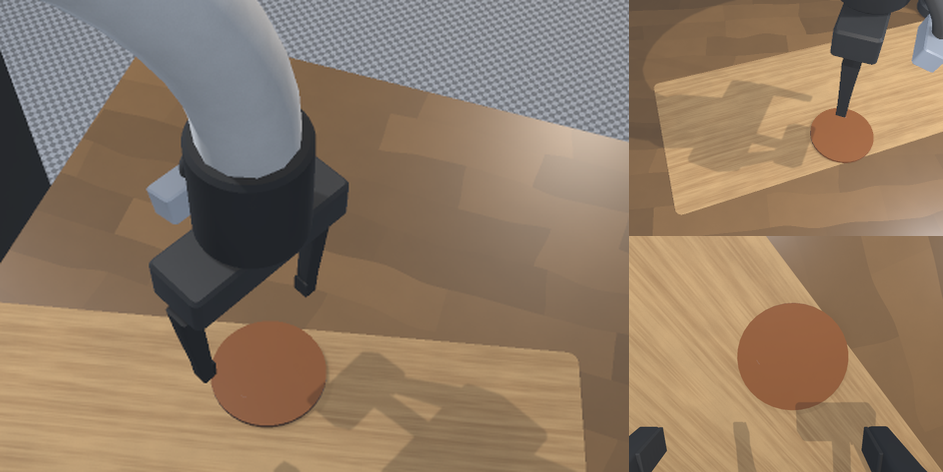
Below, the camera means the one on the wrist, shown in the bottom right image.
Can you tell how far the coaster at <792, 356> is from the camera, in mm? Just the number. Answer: 196
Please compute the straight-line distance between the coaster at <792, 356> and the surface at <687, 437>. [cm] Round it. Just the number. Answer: 13
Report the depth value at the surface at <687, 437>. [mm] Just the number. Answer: 223
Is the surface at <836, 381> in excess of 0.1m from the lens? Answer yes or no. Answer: Yes.
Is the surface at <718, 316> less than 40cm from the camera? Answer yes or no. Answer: Yes.
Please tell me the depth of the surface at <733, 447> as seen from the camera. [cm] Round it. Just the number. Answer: 23
